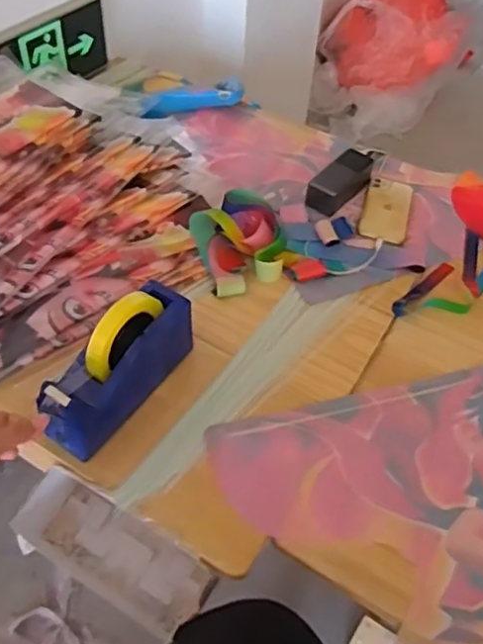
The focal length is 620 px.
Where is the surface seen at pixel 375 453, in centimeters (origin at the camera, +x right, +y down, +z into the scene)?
(15.6, 15.1, 74.3)

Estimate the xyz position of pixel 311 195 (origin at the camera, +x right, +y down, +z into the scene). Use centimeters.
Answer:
(11.3, -20.8, 99.9)

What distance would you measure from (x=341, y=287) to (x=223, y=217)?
21.3 centimetres

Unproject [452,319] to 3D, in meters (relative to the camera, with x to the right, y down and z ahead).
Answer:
(0.306, -0.007, 0.910)

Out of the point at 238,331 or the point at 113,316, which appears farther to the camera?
the point at 238,331

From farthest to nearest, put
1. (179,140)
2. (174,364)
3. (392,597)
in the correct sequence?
1. (179,140)
2. (174,364)
3. (392,597)

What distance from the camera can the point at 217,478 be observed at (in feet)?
2.360

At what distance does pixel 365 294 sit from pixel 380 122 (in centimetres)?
132.5

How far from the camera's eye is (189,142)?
105.0 cm

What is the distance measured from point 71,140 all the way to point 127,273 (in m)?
0.239

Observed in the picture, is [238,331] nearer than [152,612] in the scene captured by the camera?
No

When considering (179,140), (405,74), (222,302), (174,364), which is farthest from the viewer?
(405,74)

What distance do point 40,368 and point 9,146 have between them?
32.0cm

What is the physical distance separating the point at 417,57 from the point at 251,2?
73.0cm

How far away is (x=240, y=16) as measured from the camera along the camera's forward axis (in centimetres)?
143.6

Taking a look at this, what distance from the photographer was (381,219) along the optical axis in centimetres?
100.0

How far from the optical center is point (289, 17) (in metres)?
1.635

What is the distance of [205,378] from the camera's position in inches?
31.63

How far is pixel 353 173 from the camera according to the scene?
1.039 metres

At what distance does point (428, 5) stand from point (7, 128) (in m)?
1.624

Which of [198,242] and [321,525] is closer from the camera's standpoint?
[321,525]

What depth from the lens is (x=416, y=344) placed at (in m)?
0.858

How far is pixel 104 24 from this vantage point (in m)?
1.229
